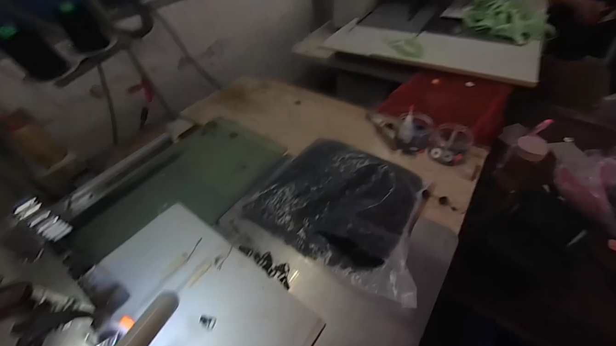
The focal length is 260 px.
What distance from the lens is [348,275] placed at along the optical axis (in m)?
0.431

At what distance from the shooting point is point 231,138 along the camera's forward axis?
0.694 meters

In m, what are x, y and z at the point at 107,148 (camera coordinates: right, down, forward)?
(-0.710, -0.087, 0.927)

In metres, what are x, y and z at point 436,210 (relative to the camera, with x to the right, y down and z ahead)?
(0.259, 0.077, 0.529)

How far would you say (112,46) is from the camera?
29.44 inches

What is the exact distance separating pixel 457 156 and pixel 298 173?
36.3 centimetres

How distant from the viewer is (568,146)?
0.804 meters

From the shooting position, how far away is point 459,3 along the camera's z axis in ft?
4.074

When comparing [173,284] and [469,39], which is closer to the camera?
[173,284]

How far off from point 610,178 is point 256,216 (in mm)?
880

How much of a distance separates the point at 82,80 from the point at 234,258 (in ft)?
3.187

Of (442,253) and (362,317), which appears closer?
(362,317)

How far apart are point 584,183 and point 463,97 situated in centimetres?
37.4

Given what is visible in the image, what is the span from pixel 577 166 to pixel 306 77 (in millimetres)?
1258

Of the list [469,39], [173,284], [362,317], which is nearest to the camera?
[362,317]

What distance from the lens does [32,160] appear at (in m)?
0.544

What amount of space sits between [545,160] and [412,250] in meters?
0.573

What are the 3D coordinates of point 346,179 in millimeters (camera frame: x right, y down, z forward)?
(79, 14, 536)

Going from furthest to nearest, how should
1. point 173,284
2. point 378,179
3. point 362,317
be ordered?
point 378,179 > point 173,284 > point 362,317

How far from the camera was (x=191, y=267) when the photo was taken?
47.1 centimetres

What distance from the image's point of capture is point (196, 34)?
1128 millimetres

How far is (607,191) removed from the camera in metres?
0.642

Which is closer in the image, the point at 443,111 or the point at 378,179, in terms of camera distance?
the point at 378,179
